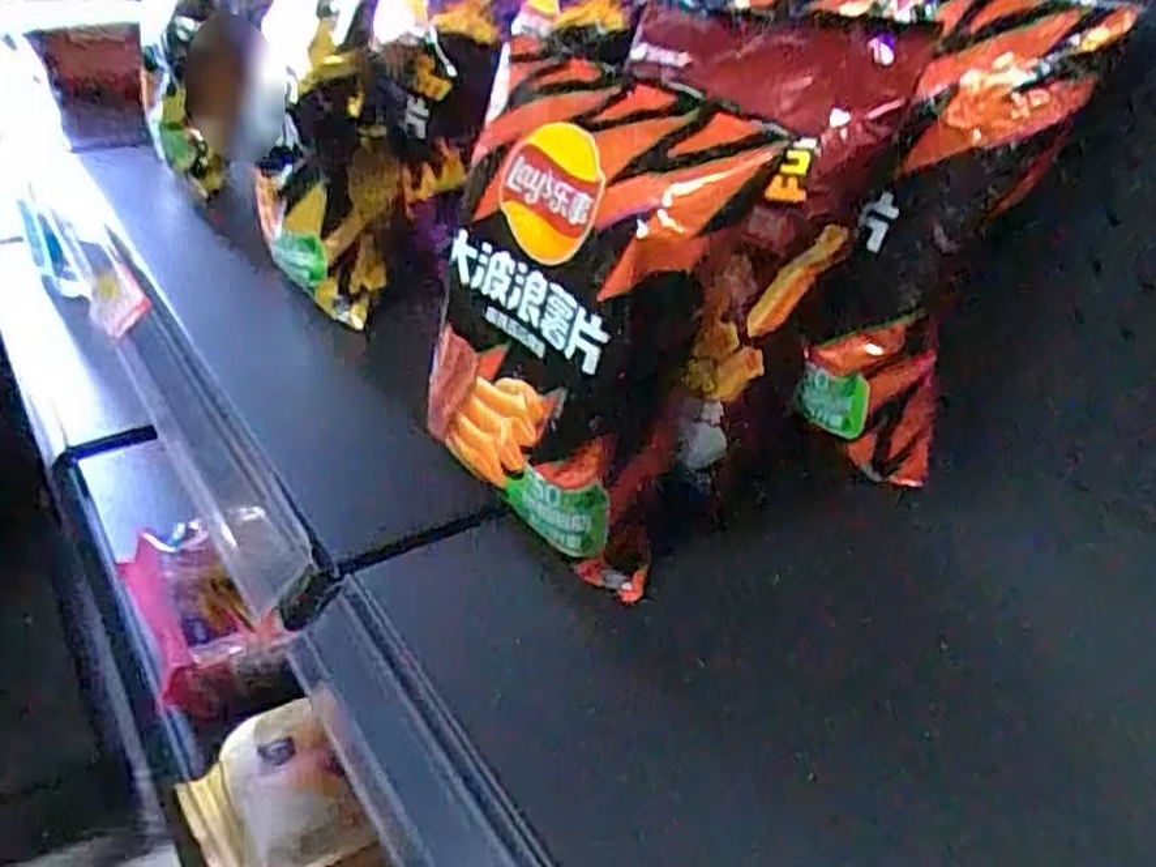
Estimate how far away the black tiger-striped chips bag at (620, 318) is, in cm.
41.1
